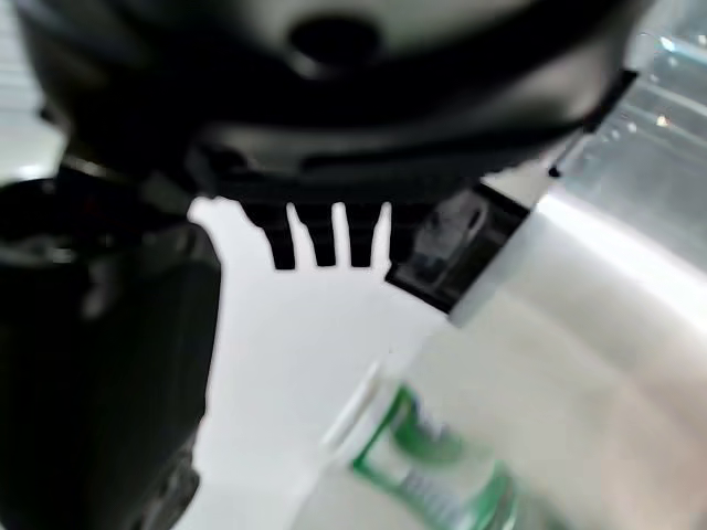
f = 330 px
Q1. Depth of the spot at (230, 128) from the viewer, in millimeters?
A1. I'd estimate 49 millimeters.

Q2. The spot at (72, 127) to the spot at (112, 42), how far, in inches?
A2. approx 0.6 inches

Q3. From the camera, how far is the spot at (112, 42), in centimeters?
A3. I'd estimate 4.1 centimeters.

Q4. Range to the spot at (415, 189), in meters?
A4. Somewhere near 0.062 meters.

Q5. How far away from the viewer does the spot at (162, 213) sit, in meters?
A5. The camera is 0.054 meters from the spot at (162, 213).

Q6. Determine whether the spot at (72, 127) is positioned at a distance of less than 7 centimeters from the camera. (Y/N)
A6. Y

